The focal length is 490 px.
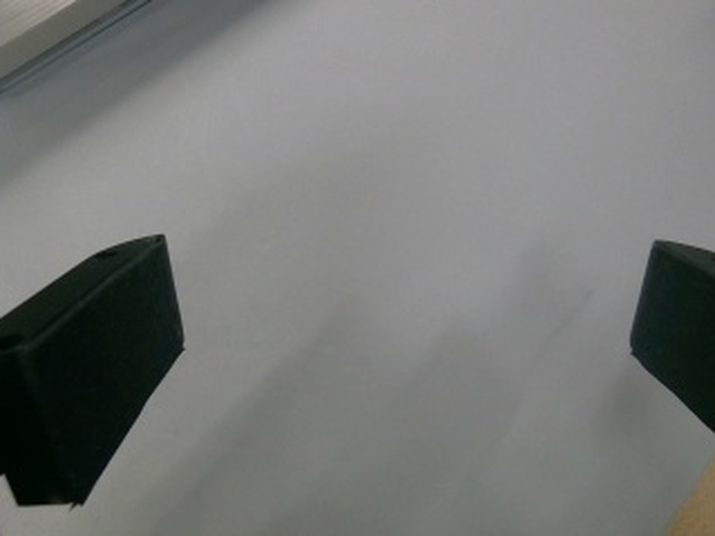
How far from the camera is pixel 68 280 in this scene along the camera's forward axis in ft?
0.25

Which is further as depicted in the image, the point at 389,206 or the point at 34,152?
the point at 34,152

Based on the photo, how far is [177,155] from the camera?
166 mm

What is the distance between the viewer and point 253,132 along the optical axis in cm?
16.8

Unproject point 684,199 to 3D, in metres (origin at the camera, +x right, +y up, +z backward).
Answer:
(0.099, 0.021, -0.142)

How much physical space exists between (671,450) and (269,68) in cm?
17.4

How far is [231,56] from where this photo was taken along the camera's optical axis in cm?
18.5

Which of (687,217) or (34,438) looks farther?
(687,217)

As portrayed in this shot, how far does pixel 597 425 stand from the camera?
11.7cm

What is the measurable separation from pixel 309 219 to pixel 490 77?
84 mm

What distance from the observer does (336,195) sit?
0.15 metres

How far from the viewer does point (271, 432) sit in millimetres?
124

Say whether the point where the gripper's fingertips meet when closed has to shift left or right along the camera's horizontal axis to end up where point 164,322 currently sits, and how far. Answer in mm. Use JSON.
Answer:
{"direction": "left", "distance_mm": 48}

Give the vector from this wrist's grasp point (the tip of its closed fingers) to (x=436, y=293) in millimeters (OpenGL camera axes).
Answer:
(9, -5, -25)

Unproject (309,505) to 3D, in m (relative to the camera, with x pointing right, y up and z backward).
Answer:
(-0.011, -0.057, -0.116)

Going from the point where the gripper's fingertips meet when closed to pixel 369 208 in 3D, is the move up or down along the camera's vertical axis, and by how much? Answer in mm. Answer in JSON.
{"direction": "up", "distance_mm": 20}

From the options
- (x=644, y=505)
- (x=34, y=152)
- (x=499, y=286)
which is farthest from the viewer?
(x=34, y=152)

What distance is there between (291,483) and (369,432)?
2.2 centimetres

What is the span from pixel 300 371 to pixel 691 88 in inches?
6.29

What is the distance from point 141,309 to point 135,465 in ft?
0.21

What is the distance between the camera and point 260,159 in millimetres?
163

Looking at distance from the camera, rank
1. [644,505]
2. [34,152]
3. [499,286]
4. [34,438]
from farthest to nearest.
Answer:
[34,152] → [499,286] → [644,505] → [34,438]

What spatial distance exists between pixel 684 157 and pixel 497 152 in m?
0.06

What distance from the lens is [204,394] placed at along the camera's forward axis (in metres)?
0.13

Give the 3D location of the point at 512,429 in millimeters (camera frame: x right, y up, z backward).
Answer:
(39, -40, -119)

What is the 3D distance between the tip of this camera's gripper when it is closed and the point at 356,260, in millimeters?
35

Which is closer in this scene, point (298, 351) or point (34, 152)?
point (298, 351)
